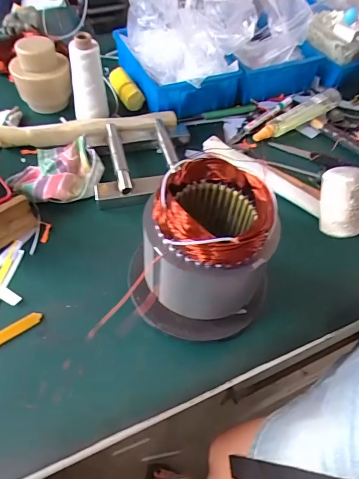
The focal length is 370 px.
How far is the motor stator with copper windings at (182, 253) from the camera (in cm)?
46.2
